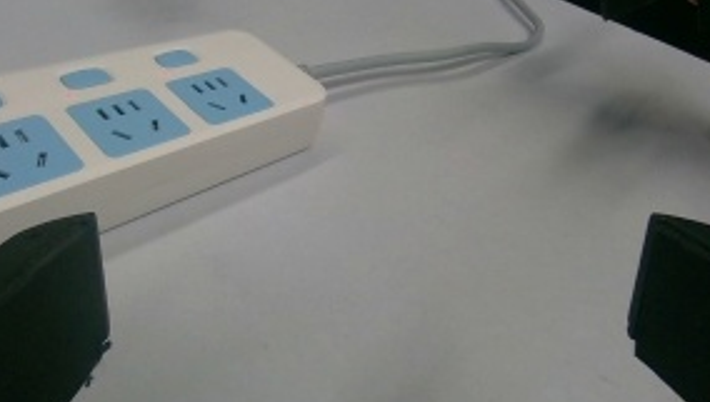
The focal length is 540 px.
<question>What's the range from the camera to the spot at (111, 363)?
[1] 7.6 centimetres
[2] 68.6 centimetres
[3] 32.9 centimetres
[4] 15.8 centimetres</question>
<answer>[4] 15.8 centimetres</answer>
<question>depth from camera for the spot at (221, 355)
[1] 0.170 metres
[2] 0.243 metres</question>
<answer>[1] 0.170 metres</answer>
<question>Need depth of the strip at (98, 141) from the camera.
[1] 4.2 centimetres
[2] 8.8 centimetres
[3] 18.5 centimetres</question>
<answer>[3] 18.5 centimetres</answer>
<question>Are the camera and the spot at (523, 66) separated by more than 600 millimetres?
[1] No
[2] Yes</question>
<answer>[1] No</answer>
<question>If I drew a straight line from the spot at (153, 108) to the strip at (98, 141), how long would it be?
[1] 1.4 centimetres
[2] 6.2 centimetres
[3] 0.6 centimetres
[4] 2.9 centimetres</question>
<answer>[4] 2.9 centimetres</answer>
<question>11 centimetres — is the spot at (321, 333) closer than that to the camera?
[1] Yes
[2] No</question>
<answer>[2] No</answer>
